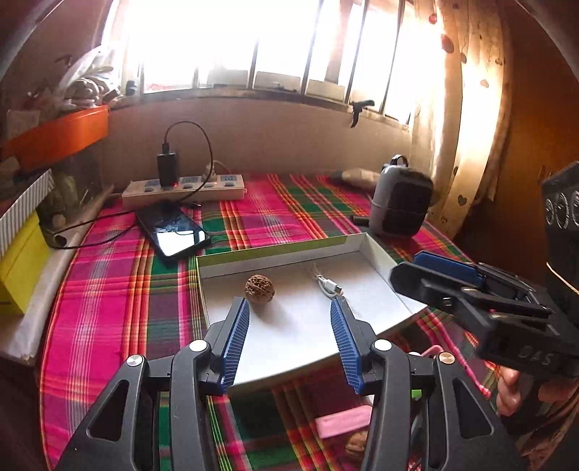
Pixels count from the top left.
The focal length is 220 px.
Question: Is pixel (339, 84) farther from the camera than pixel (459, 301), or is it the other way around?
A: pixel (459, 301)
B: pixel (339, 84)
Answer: B

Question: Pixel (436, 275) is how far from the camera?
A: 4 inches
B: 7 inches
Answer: A

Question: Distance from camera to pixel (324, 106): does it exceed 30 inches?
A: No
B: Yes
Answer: A

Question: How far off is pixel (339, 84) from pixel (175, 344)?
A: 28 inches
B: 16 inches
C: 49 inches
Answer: A

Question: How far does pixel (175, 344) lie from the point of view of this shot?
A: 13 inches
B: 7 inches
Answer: B

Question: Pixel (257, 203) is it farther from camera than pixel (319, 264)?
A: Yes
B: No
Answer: A

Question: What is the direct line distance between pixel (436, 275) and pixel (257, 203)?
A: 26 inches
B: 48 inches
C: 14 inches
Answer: C

